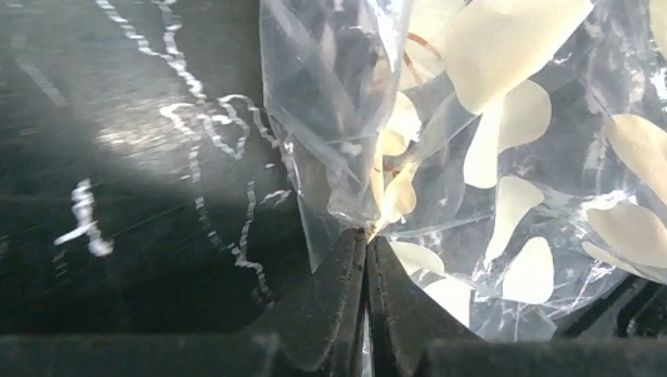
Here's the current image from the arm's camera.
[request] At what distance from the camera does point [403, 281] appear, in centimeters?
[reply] 10.5 cm.
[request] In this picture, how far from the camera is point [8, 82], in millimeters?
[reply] 96 mm.
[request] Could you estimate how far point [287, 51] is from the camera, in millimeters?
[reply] 123 mm.
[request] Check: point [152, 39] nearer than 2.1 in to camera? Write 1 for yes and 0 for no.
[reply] 0
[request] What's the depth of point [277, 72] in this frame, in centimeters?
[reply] 12.5 cm.
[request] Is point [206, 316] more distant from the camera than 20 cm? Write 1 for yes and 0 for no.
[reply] 0
